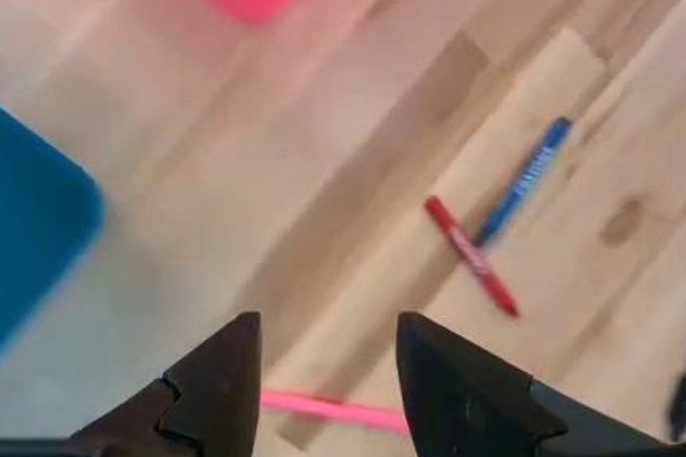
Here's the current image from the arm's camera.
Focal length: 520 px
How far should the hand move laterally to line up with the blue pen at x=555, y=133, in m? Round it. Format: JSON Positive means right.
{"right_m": 0.14}

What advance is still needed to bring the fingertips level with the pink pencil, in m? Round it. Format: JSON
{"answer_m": 0.14}

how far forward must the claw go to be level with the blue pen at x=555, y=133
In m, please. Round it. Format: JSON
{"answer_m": 0.20}

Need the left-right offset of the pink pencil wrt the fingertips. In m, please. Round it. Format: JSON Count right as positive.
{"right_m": 0.04}

